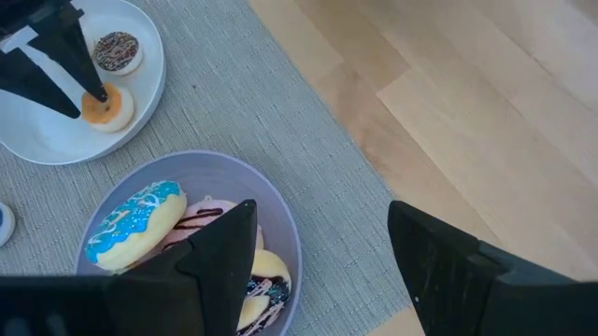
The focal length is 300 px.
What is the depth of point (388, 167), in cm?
28.5
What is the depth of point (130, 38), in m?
0.330
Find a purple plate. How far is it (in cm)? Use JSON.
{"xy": [210, 174], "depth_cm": 29.1}
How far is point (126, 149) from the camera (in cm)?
32.0
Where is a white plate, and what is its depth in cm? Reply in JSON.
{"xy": [52, 139], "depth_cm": 32.6}
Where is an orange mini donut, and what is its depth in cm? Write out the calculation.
Position in the image: (108, 116)
Edge pixels: (82, 107), (133, 107)
Apparent size = 133 - 82 = 51 px
Physical size ~ 5.1 cm
Depth = focal length * physical size / apparent size = 300 * 5.1 / 51 = 30.0 cm
